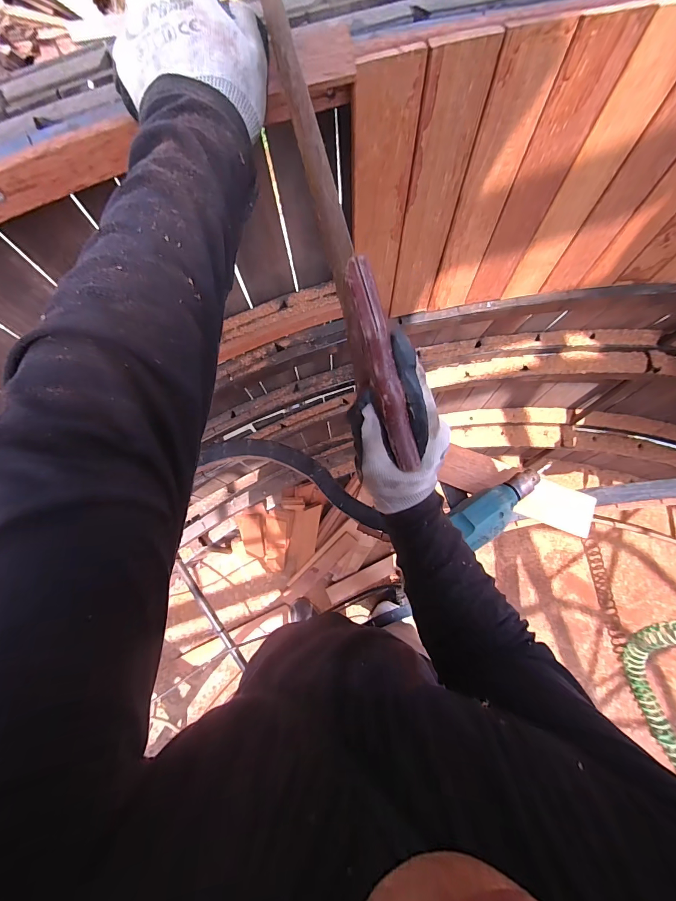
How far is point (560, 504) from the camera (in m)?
0.566
